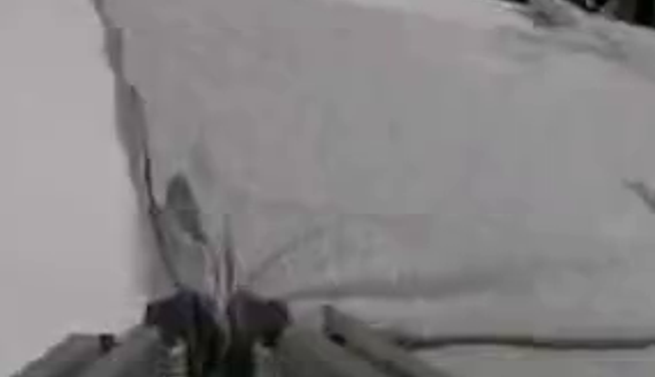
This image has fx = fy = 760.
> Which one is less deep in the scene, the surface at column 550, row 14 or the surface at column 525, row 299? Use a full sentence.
Between the surface at column 550, row 14 and the surface at column 525, row 299, the one that comes first in depth is the surface at column 525, row 299.
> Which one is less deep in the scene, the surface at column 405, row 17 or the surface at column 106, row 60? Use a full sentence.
Between the surface at column 405, row 17 and the surface at column 106, row 60, the one that comes first in depth is the surface at column 106, row 60.
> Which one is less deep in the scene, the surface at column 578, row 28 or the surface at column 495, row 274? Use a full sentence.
Between the surface at column 578, row 28 and the surface at column 495, row 274, the one that comes first in depth is the surface at column 495, row 274.
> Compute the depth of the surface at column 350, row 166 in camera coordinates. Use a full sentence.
Looking through the camera, the surface at column 350, row 166 is about 12.9 in away.
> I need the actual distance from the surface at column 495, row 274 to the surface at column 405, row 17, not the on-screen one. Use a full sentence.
The surface at column 405, row 17 lies at a distance from the surface at column 495, row 274 of about 10.5 in.
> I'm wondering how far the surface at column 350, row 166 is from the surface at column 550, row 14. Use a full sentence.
The vector from the surface at column 550, row 14 to the surface at column 350, row 166 has a length of 13.8 in.
